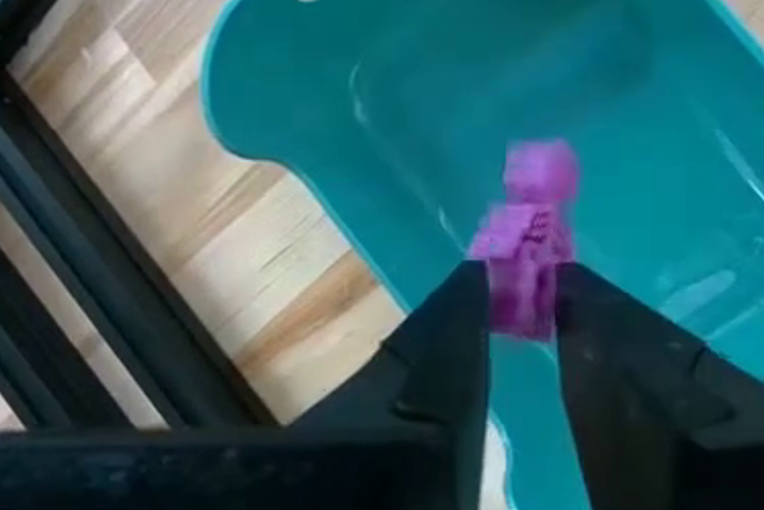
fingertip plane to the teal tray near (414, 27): 10.4 cm
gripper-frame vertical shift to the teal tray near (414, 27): up by 2.9 cm
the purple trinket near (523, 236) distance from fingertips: 1.0 cm
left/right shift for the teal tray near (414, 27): left by 2.5 cm
